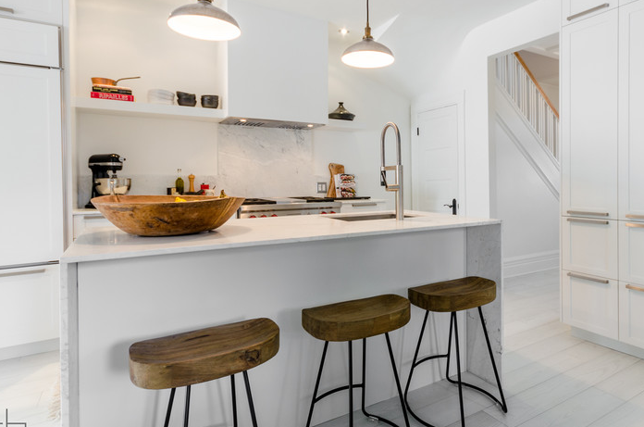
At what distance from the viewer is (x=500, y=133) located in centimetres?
427

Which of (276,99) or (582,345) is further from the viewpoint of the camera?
(276,99)

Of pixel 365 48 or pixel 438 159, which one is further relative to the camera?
pixel 438 159

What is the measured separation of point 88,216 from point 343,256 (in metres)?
2.16

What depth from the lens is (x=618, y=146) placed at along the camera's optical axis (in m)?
2.23

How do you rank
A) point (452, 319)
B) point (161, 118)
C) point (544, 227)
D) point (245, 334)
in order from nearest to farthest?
point (245, 334), point (452, 319), point (161, 118), point (544, 227)

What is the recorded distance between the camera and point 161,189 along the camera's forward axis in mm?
3918

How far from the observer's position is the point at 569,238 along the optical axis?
2.61 metres

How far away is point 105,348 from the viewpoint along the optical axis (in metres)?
1.49

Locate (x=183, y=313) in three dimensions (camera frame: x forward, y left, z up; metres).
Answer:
(1.59, 0.51, -0.37)

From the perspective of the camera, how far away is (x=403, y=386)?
209 cm

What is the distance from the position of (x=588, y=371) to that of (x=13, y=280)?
3694 mm

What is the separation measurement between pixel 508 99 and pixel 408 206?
1821 millimetres

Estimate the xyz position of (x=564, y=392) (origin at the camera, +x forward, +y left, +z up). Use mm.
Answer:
(2004, -1312, -957)

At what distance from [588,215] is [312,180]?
2.90 metres

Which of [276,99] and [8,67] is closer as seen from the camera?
[8,67]

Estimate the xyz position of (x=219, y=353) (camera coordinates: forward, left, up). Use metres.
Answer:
(1.27, 0.30, -0.42)

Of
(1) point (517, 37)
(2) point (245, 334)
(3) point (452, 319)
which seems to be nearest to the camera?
(2) point (245, 334)

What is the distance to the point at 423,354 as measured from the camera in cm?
216

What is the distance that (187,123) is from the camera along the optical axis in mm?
3959

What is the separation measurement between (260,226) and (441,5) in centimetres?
277

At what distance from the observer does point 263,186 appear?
4312 mm

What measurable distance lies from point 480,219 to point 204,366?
149 centimetres
